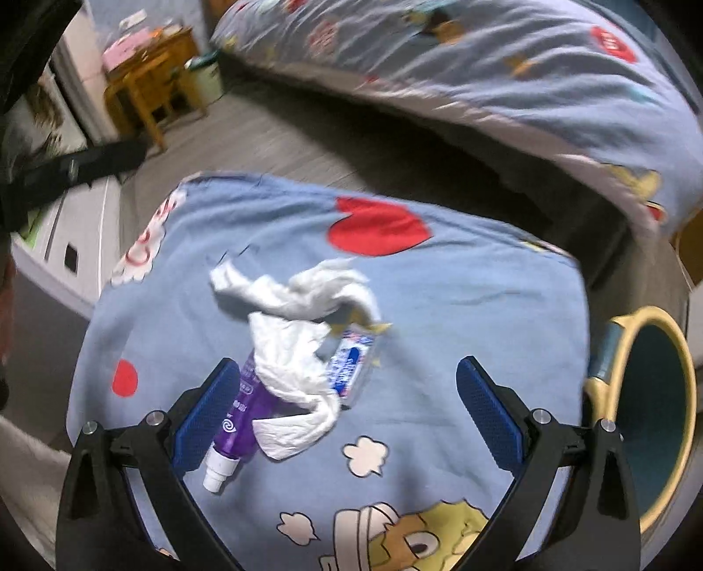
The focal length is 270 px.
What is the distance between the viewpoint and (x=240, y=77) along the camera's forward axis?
3.621 ft

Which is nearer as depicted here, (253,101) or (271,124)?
(271,124)

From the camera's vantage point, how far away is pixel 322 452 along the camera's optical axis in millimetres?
164

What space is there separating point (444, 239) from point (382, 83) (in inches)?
16.17

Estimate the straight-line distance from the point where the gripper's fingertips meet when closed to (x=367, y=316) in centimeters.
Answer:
5.7

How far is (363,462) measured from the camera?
15.9 centimetres

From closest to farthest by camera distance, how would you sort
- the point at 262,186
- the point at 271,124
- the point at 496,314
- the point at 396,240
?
the point at 496,314, the point at 396,240, the point at 262,186, the point at 271,124

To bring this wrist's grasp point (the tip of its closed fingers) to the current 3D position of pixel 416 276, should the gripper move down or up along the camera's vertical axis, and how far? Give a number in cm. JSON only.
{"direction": "up", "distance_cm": 4.6}

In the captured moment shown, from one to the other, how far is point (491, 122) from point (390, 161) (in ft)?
1.274

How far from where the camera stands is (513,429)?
6.1 cm

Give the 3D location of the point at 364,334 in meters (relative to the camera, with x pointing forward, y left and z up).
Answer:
(0.195, -0.012, -0.034)

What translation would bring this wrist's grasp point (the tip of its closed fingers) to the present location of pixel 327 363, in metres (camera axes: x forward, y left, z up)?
(0.058, 0.016, -0.017)

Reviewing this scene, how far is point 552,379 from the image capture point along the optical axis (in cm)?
16.3

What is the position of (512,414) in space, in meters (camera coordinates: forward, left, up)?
(0.066, -0.051, -0.039)

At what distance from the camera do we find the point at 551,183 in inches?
11.80

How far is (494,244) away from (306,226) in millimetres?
176

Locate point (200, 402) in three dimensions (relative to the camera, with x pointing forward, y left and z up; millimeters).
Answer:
(74, 49, -38)

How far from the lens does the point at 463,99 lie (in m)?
0.300

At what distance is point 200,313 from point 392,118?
2.638ft

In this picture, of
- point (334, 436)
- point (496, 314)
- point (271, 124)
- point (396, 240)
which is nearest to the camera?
point (334, 436)

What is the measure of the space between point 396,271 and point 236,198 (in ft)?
0.615

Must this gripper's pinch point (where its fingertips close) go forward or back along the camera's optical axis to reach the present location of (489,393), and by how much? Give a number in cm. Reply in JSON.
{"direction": "back", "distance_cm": 5.0}

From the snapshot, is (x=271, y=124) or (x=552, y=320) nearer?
(x=552, y=320)

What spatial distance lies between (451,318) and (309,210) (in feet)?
0.524

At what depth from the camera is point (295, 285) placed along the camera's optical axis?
194mm

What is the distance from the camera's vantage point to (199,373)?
19.5cm

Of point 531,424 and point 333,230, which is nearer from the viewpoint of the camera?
point 531,424
